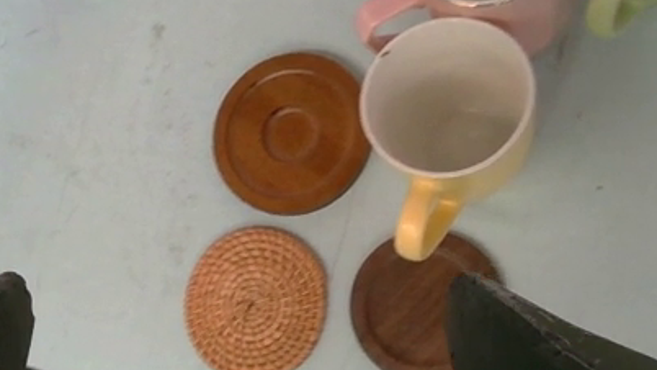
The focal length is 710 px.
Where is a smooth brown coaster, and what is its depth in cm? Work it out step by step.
Location: (291, 148)
Edge pixels: (277, 57), (301, 213)
Apparent span = sqrt((301 - 277)^2 + (213 - 57)^2) = 158 px
True span ≈ 10.8 cm
Distance = focal length * true span / apparent span = 710 * 10.8 / 158 = 48.5 cm
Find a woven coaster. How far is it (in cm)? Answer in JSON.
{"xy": [259, 280], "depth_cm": 45.6}
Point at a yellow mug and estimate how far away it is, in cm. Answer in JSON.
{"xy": [450, 79], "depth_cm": 38.3}
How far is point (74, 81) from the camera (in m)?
0.560
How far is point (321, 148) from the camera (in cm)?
45.5
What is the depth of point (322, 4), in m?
0.485
